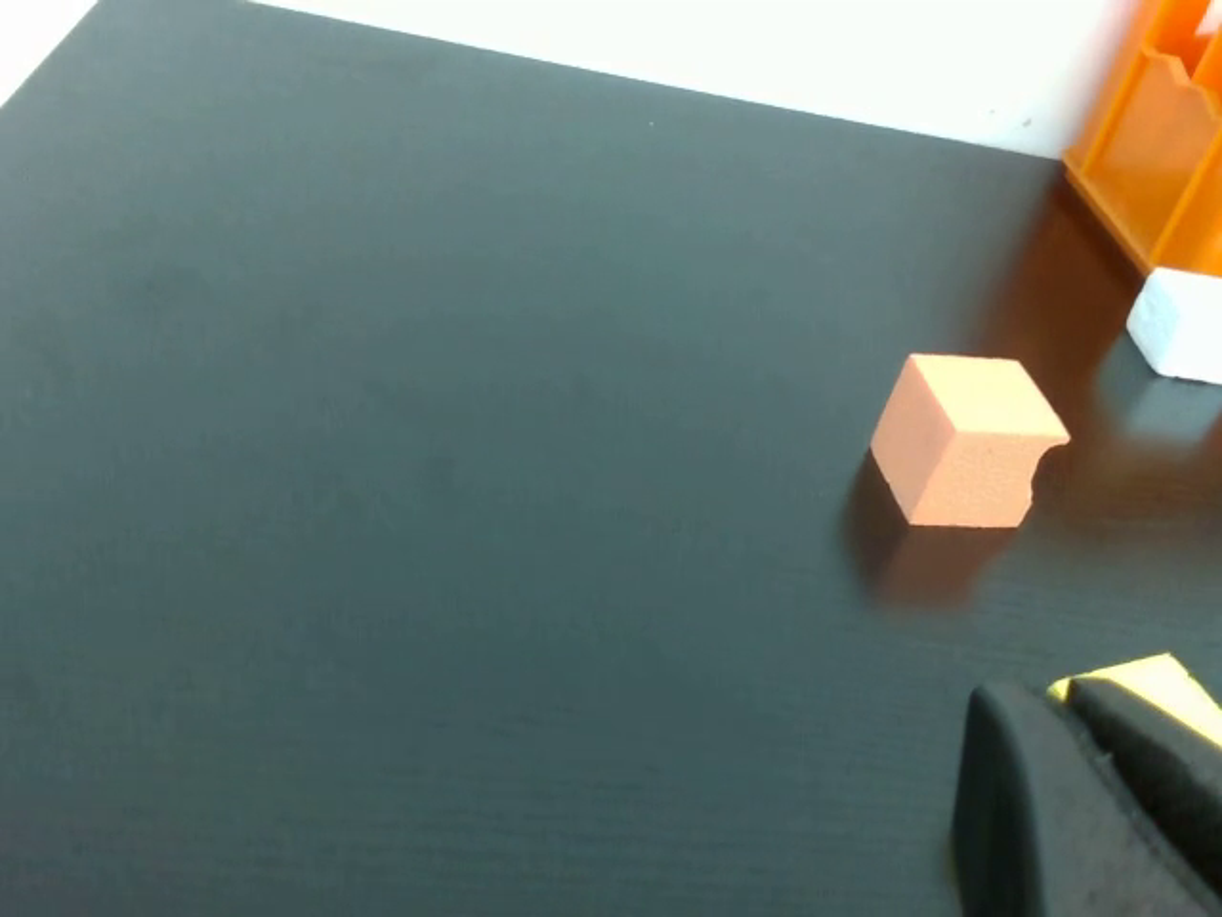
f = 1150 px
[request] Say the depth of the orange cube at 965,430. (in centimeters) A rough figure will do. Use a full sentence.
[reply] In camera coordinates, the orange cube at 965,430 has a depth of 32 cm.
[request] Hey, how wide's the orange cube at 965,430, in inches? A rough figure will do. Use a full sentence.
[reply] In reality, the orange cube at 965,430 is 2 in wide.
